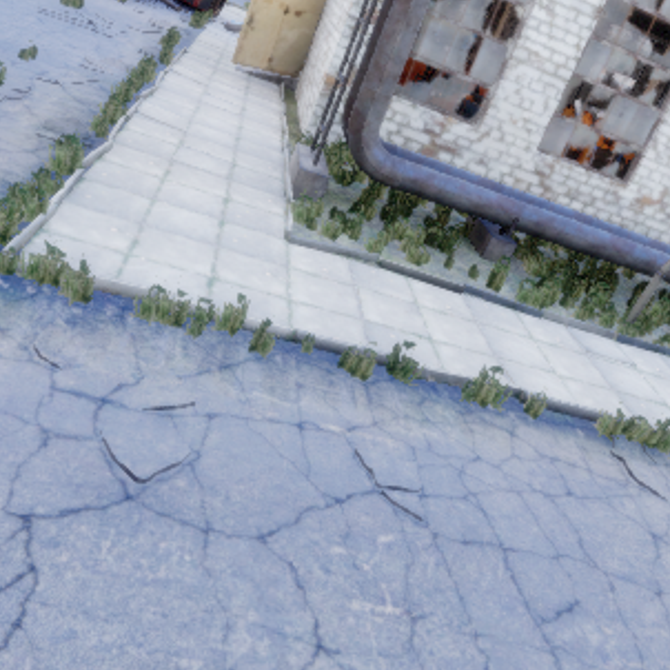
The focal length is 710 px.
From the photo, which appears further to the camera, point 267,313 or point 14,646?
point 267,313

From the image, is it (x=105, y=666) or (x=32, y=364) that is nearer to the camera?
(x=105, y=666)

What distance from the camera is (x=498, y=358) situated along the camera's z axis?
9858mm

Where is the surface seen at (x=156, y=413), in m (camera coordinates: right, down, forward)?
(-1.48, 0.63, 6.37)

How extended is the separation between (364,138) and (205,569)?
8863mm

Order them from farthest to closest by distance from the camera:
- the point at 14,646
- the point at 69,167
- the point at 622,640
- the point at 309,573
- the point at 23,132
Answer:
the point at 23,132, the point at 69,167, the point at 622,640, the point at 309,573, the point at 14,646

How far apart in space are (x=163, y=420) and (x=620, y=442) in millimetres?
5606

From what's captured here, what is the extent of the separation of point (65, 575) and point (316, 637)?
5.34 ft

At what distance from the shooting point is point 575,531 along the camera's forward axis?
6.98 metres

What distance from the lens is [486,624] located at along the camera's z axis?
18.3 feet

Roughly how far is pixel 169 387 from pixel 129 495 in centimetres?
133

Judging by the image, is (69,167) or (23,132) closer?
(69,167)

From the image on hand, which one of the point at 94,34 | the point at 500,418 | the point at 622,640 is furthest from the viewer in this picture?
the point at 94,34

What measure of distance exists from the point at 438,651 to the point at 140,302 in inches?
181

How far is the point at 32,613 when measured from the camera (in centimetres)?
450

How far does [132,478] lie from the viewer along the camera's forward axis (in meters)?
5.56

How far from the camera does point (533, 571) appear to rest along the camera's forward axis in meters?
6.28

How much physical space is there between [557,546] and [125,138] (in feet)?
31.5

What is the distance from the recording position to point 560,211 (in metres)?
14.5

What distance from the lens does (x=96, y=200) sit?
31.8ft

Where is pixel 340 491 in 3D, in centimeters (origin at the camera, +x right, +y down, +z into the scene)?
(8, 130, 632)

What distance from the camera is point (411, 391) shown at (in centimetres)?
821

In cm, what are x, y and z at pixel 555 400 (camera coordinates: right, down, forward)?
(285, 80, 899)
